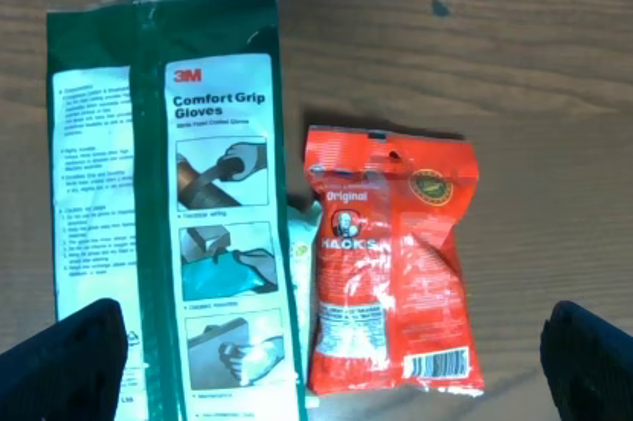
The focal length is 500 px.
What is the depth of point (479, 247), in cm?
34.2
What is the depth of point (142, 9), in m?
0.29
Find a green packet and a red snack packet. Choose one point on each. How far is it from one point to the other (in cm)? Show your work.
Green packet: pixel (163, 60), depth ≈ 28.2 cm
Red snack packet: pixel (394, 182), depth ≈ 30.1 cm
Offset across the image ≈ 15.1 cm
Depth offset = 30.1 - 28.2 = 1.9 cm
Distance = √(offset across the image² + depth offset²) = √(15.1² + 1.9²) = 15.2 cm
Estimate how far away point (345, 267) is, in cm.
29.0
